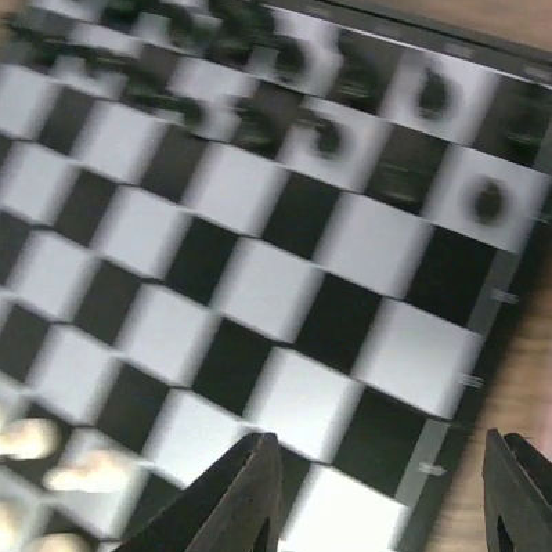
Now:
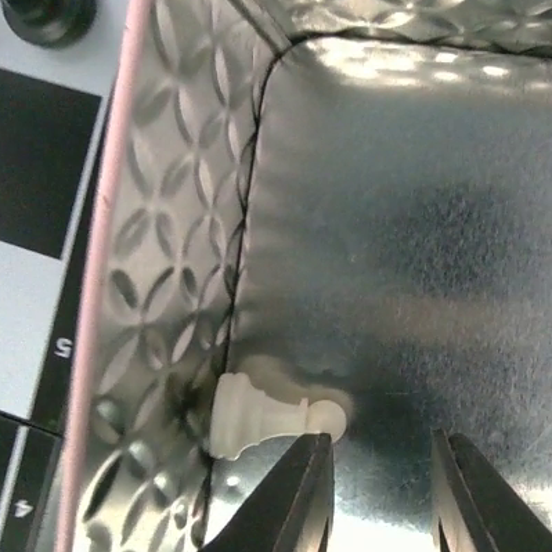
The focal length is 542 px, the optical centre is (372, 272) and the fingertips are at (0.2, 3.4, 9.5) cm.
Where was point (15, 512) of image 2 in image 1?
[434, 472]
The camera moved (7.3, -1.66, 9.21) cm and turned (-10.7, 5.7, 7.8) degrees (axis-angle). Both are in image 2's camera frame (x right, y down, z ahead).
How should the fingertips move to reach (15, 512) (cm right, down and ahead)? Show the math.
Same point in image 1: (434, 472)
Lens distortion: small
Corrected for the turn = (434, 472) rotated by (10.7, -5.7, -7.8) degrees = (397, 356)
Shift in x = 397 - 15 = 382 px
Pixels from centre = 397 - 372 = 25 px
Depth = (focal length * move right - pixels from centre * move ahead) / shift = (542 * 7.3 - 25 * 9.21) / 382 = (3956.6 - 230.25) / 382 = 3726.35 / 382 = 9.8 cm
Right of the camera = (x - centre x) * depth / focal length = (15 - 372) * 9.8 / 542 = -6.5 cm
Down from the camera = (y - centre y) * depth / focal length = (512 - 272) * 9.8 / 542 = 4.3 cm
Offset = (right, down, depth) - fingertips = (-6.5, 4.3, 9.8) - (0.2, 3.4, 9.5) = (-6.7, 0.9, 0.3) cm
Would closing now pinch that exact spot? no
